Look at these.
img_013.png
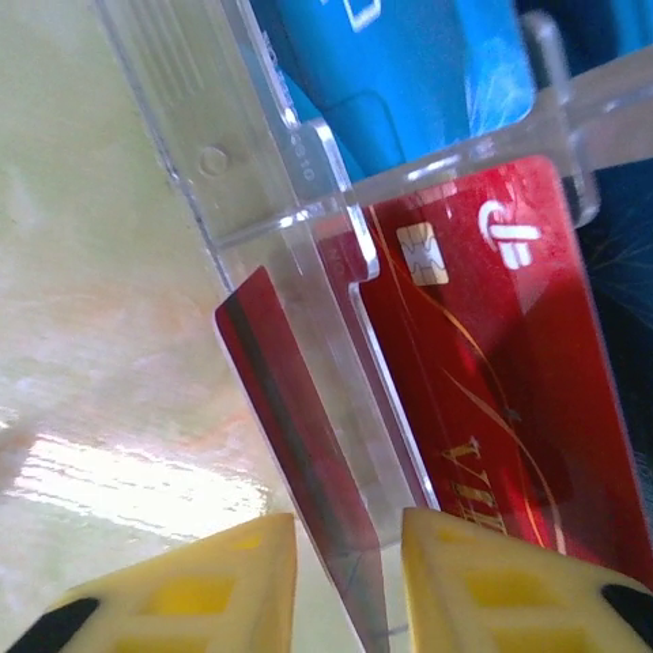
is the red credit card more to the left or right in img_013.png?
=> Right.
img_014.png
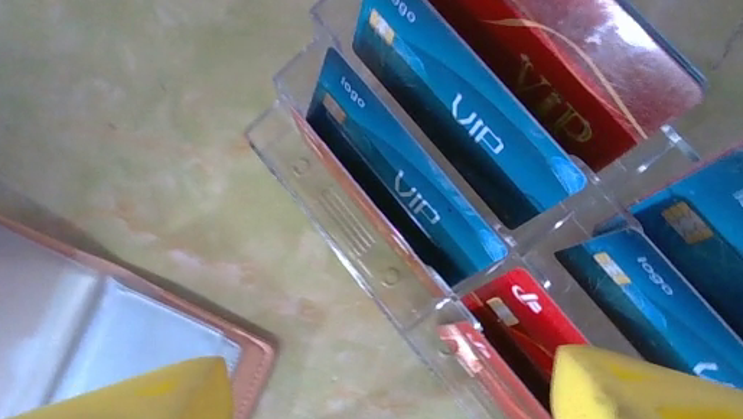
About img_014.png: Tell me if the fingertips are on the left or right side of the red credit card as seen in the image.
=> Left.
